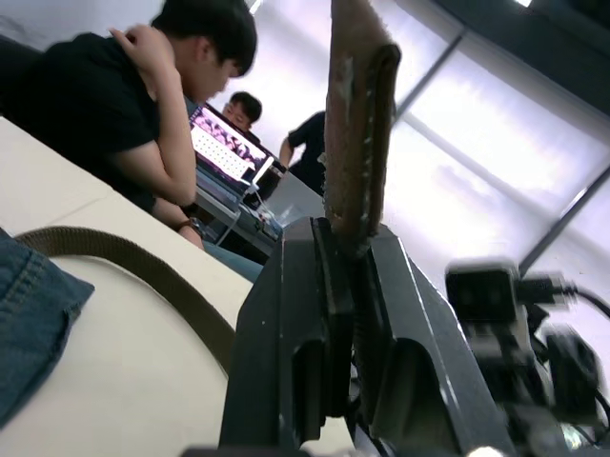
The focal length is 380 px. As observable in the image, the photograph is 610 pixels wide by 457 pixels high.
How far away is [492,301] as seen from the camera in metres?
0.229

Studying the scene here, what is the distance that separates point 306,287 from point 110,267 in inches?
12.61

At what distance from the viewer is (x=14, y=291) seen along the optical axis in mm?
219

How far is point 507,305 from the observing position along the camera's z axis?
226 millimetres

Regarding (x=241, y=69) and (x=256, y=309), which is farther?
(x=241, y=69)

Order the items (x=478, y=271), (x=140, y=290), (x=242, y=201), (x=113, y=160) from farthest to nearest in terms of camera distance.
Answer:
(x=242, y=201), (x=113, y=160), (x=140, y=290), (x=478, y=271)

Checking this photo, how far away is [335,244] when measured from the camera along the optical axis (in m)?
0.073

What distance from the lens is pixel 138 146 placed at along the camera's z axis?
80.0 cm

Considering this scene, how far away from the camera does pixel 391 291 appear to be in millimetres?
64

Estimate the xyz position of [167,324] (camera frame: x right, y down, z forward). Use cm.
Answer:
(-11.8, 8.4, 32.4)

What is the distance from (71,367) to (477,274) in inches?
10.02

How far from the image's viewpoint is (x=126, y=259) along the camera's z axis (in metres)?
0.350

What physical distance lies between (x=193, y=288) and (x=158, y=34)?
28.69 inches

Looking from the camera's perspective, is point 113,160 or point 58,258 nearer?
point 58,258

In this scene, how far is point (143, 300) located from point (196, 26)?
78.7cm

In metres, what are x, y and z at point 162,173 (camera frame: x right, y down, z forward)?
(-0.314, -0.119, 0.833)

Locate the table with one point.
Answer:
[143,333]

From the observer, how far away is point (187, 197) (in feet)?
2.880
